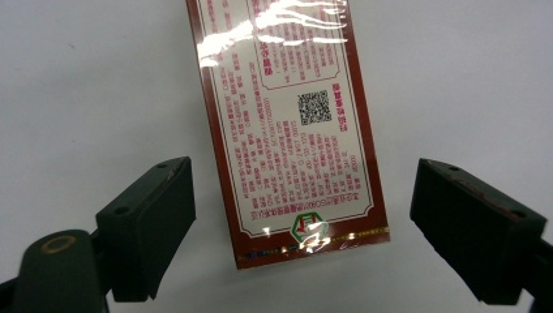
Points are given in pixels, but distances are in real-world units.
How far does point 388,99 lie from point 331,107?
0.039 meters

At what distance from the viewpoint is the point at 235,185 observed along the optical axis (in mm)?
106

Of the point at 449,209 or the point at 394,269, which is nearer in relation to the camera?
the point at 449,209

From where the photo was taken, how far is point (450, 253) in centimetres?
7.8

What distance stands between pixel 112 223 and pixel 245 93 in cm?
6.4

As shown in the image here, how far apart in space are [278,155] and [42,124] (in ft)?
0.363

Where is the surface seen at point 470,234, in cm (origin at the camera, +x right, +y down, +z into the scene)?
(4.9, 2.0, 7.1)

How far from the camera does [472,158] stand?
13.0 cm

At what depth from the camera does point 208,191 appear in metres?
0.129

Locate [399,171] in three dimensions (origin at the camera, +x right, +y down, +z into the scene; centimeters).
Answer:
(5.7, 0.7, 13.0)

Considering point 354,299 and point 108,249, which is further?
point 354,299

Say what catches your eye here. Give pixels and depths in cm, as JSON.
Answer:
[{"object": "red-bordered packet", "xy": [287, 123], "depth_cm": 10.6}]

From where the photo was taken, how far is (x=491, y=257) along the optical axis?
0.215 ft

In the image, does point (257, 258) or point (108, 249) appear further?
point (257, 258)

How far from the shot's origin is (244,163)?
0.349ft

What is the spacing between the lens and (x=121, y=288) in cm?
6.7

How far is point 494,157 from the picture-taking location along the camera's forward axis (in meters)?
0.130

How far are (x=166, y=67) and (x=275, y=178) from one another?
73 millimetres
